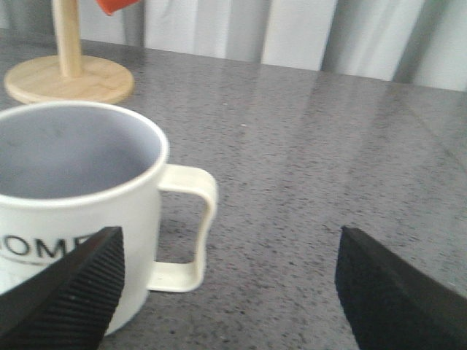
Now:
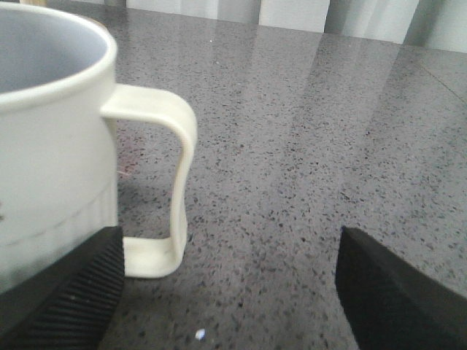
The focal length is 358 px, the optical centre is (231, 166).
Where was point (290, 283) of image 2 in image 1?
[280, 297]
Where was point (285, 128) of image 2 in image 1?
[281, 167]
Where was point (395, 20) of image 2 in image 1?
[383, 61]
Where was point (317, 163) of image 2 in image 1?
[305, 199]
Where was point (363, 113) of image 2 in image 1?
[347, 152]
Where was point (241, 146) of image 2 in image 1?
[244, 183]
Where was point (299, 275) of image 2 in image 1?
[288, 291]
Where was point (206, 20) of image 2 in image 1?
[215, 59]
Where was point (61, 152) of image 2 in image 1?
[134, 215]
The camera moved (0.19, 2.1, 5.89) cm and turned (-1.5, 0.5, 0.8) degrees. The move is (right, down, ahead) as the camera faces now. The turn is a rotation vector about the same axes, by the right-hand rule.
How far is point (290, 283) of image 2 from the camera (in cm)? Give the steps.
In image 1: (280, 297)
Lens distortion: small
With the camera's turn undone = (280, 297) rotated by (1.5, -0.5, -0.8) degrees = (278, 286)
Disparity in x = 278 - 290 = -12 px
Pixels from centre = 278 - 231 = 47 px
Depth = (focal length * move right - pixels from centre * move ahead) / disparity = (358 * 0.19 - 47 * 5.89) / (-12) = (68.02 - 276.83) / (-12) = -208.81 / (-12) = 17.4 cm
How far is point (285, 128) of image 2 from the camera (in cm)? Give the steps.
In image 1: (281, 167)
Lens distortion: small
With the camera's turn undone = (281, 167) rotated by (1.5, -0.5, -0.8) degrees = (278, 157)
Disparity in y = 157 - 128 = 29 px
Pixels from centre = 157 - 166 = -9 px
Depth = (focal length * move down - pixels from centre * move ahead) / disparity = (358 * 2.1 - (-9) * 5.89) / 29 = (751.8 - (-53.01)) / 29 = 804.81 / 29 = 27.8 cm
